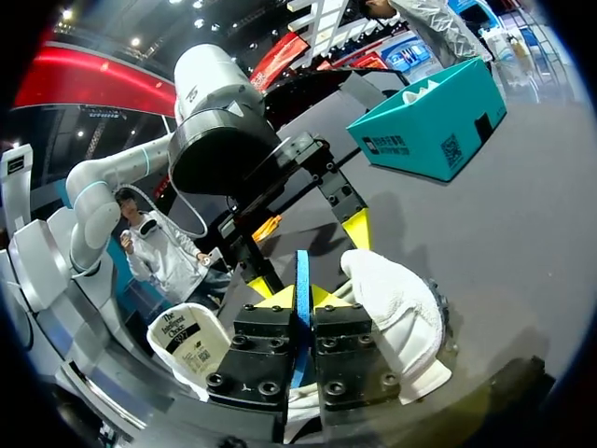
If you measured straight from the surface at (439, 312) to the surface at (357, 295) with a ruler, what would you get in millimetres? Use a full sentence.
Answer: Going straight from the surface at (439, 312) to the surface at (357, 295) covers 53 mm.
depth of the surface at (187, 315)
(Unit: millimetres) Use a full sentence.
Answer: The range from the camera to the surface at (187, 315) is 110 mm.
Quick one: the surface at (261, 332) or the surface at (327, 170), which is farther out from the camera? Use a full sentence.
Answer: Comparing the surface at (261, 332) and the surface at (327, 170), the more distant object is the surface at (327, 170).
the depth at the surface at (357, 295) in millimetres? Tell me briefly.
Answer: The depth of the surface at (357, 295) is 87 mm.
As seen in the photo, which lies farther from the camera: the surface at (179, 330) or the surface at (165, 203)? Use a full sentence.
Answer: Of the surface at (179, 330) and the surface at (165, 203), the more remote from the camera is the surface at (165, 203).
